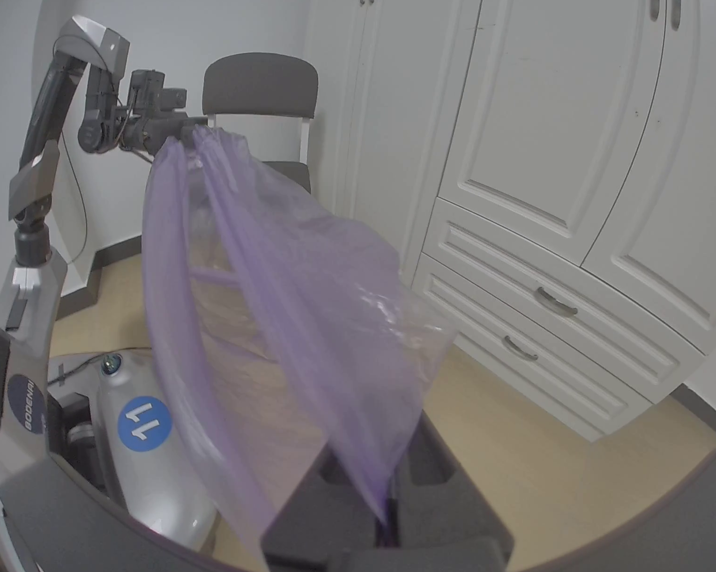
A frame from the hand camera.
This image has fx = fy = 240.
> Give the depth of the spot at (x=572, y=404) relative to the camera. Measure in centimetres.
49.6
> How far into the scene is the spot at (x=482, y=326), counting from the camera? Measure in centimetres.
66.2
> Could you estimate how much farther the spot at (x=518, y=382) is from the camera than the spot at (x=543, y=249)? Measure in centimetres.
17.5
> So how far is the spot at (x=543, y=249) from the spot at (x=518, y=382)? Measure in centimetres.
42.5
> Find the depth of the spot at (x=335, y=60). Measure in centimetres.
66.6
